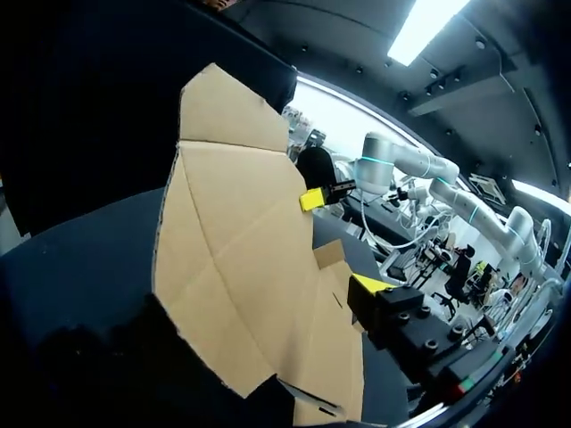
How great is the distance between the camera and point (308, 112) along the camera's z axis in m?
4.298

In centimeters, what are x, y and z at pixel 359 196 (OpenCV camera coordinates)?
(70.0, -12.5, 174.0)

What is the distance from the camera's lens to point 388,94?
3.439 meters

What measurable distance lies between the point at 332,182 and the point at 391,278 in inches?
67.20

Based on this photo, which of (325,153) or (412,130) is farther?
(412,130)

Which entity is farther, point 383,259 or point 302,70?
point 302,70

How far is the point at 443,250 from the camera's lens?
162.7 centimetres

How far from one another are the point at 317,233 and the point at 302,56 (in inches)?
196.12

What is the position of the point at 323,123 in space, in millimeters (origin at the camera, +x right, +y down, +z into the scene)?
(895, -2125, 4255)

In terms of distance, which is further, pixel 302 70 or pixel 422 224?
pixel 302 70

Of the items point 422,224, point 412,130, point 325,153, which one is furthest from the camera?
point 412,130

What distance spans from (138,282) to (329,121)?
477.8 centimetres

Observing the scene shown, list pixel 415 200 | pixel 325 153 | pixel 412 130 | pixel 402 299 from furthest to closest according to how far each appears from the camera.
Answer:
pixel 412 130
pixel 415 200
pixel 325 153
pixel 402 299

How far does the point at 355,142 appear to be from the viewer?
4.152 meters

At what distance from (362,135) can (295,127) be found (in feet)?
5.530

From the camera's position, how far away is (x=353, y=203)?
1417mm

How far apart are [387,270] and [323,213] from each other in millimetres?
1041

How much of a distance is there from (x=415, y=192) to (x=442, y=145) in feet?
13.122

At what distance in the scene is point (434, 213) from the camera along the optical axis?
117.6cm

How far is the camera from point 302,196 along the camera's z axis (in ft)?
0.820

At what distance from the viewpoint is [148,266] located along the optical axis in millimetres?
220

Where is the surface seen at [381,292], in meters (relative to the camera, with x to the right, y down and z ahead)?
(0.042, 0.037, 0.070)

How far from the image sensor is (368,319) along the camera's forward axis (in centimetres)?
7.5
